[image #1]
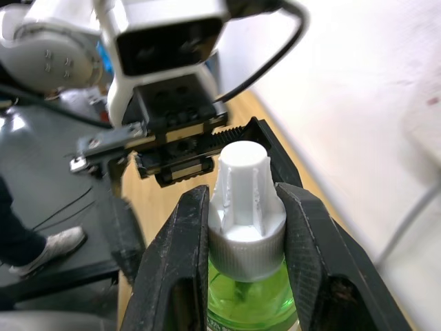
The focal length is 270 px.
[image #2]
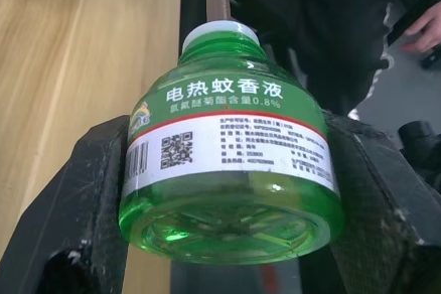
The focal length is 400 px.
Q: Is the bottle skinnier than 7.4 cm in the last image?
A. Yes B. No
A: A. Yes
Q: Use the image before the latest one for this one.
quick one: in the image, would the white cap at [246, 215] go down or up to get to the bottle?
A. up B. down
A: B. down
